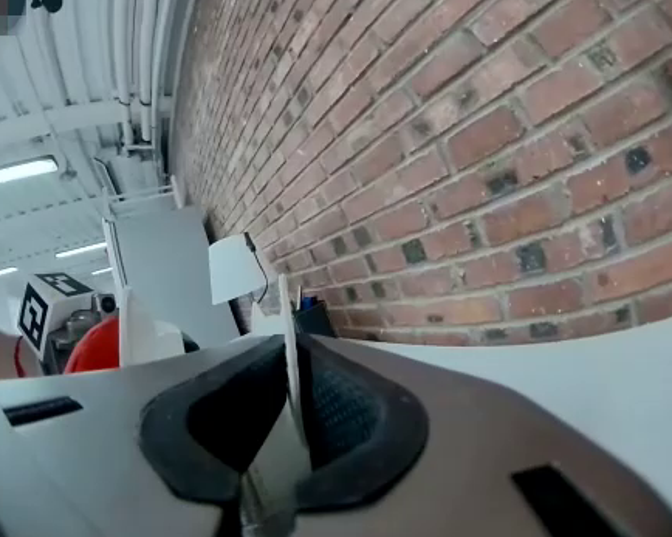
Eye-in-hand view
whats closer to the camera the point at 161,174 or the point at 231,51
point at 231,51
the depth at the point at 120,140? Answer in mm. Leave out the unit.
1686
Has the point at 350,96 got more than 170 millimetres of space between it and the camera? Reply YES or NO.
YES
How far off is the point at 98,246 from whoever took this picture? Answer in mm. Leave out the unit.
3099
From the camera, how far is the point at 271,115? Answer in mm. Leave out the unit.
556
